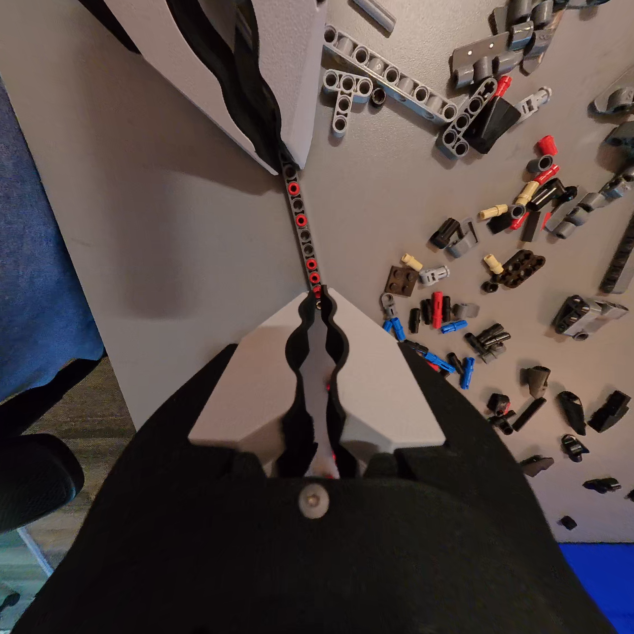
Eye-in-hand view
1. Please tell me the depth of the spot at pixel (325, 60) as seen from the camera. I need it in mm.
126 millimeters
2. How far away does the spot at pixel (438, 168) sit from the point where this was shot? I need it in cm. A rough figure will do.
14 centimeters
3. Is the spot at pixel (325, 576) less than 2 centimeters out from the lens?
No
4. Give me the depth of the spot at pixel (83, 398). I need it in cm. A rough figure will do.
112 centimeters
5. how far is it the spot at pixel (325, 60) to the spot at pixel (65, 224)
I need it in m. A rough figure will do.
0.17 meters
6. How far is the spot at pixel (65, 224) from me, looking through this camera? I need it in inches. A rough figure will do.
6 inches
